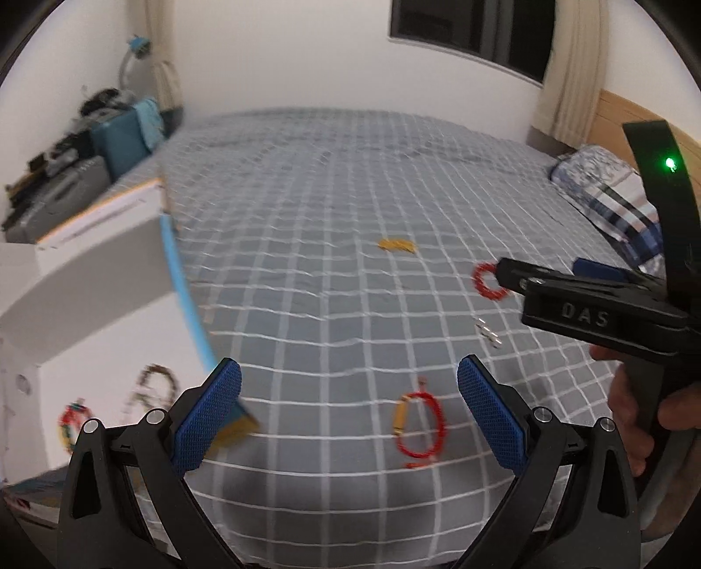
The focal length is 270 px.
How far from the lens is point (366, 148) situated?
806mm

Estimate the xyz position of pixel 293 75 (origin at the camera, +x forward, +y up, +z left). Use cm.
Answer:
(87.4, 91.1, 23.8)

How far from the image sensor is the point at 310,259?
0.390m

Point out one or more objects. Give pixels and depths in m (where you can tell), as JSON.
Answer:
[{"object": "open white box", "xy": [110, 307]}, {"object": "red bead bracelet", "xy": [487, 280]}, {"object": "gold tube", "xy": [400, 416], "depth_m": 0.239}]

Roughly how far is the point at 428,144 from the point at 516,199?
0.379 m

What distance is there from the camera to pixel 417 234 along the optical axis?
0.462 meters

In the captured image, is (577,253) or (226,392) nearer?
(226,392)

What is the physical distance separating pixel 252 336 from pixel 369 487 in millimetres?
202

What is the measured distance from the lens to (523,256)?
0.442 metres

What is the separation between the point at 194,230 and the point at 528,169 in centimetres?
117.0

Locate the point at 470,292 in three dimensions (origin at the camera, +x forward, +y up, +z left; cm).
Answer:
(36.8, -0.7, -17.9)

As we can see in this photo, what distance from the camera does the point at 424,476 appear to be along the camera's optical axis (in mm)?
192

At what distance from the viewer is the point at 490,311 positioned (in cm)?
34.4

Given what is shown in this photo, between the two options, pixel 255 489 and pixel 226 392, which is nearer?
pixel 226 392

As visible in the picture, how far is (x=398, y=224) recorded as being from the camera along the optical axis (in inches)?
19.03

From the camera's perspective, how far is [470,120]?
1.000 metres

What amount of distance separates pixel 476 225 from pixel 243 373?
1.691 feet

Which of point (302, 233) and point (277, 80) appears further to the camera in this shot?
point (277, 80)
